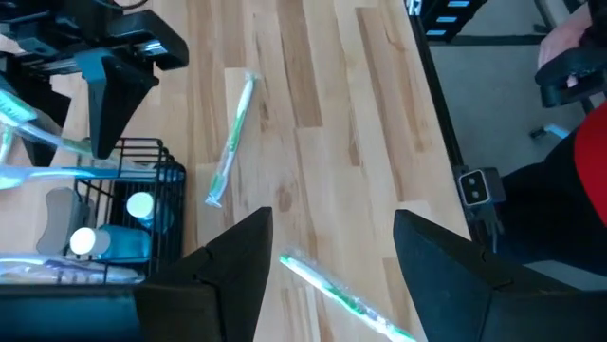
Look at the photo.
| lens-to-pixel (548, 135) distance (mm) | 1589 |
| distance camera to the wrapped brush at pixel (230, 155) (mm) | 400 |
| pixel (232, 58) z distance from camera (mm) | 450 |
| pixel (268, 312) camera distance (mm) | 355 |
| closest to lens, pixel (304, 305) or pixel (475, 159) | pixel (304, 305) |
